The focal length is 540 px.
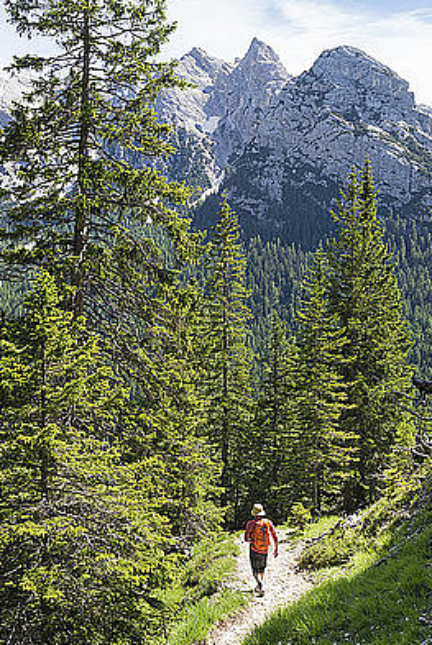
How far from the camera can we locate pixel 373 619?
6.81 m

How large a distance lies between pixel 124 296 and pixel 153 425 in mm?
2772

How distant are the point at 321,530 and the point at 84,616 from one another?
1030cm

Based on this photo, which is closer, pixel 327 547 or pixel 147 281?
pixel 147 281

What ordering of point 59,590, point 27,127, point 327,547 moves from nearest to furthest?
1. point 59,590
2. point 27,127
3. point 327,547

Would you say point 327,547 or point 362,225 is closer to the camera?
point 327,547

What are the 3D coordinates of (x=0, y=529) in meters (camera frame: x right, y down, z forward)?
(-3.33, 3.17, 8.46)

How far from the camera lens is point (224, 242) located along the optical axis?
29595mm

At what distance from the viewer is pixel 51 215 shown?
10759 mm

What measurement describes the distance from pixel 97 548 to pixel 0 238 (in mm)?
6078

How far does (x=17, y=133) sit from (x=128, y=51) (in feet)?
9.60

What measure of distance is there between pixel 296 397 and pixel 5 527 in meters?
18.6

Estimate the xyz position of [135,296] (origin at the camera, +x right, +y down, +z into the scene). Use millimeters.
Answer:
(-1747, -583, 11589)

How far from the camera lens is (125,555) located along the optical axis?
9410 millimetres

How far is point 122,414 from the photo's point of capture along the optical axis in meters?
10.5

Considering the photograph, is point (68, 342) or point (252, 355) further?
point (252, 355)

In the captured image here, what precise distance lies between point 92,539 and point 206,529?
15.0 metres

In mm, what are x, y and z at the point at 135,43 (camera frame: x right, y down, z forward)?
(-1691, -5883, 10832)

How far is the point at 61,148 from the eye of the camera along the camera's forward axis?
1080 centimetres

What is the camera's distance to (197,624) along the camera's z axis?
10.9 m

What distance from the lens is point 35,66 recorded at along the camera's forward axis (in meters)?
10.6

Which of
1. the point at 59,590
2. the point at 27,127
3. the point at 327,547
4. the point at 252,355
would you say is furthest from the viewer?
the point at 252,355

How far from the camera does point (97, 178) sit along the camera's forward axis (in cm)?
1060
